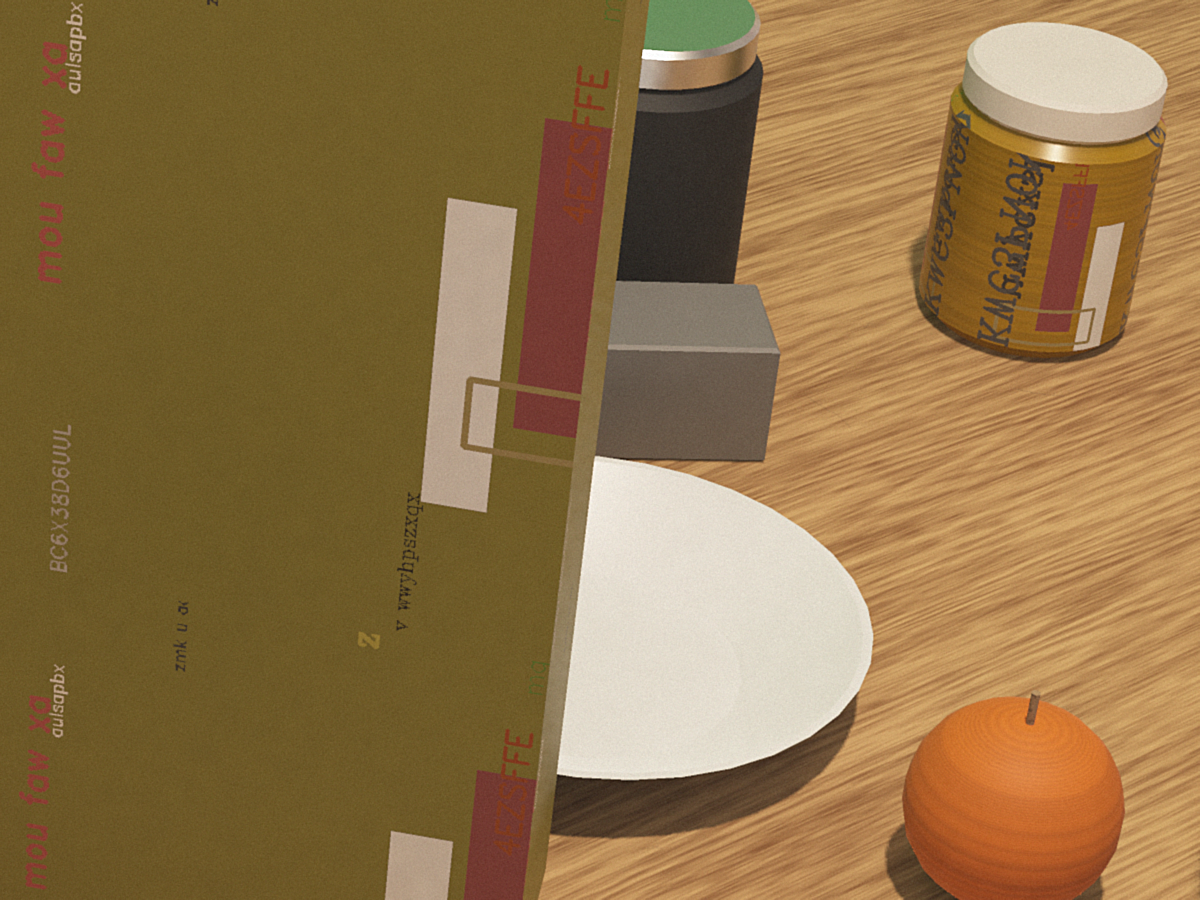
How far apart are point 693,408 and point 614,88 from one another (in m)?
0.378

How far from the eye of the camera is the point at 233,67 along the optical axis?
31.06 inches

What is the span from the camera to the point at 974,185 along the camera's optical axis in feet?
3.993

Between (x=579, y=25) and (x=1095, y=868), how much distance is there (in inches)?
12.15

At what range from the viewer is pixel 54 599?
2.859 ft

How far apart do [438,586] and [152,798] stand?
0.346 feet

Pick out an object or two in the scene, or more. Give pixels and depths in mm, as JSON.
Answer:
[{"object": "jar", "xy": [1044, 189], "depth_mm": 1203}]

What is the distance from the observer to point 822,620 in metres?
1.054

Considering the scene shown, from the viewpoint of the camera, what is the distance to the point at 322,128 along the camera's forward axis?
0.794 meters

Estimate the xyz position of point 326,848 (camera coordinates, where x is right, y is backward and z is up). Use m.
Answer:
(-0.071, -0.899, -0.103)

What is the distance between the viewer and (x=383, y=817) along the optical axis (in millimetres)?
891

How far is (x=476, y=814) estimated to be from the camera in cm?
88.6

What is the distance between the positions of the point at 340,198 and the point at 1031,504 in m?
0.418

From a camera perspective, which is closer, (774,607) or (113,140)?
(113,140)

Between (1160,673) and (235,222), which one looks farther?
(1160,673)

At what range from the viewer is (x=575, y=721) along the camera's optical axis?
102.1cm

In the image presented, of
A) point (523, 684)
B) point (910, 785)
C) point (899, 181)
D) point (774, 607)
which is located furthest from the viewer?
point (899, 181)

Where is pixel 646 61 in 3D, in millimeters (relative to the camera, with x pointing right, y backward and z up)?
(16, -1166, 130)
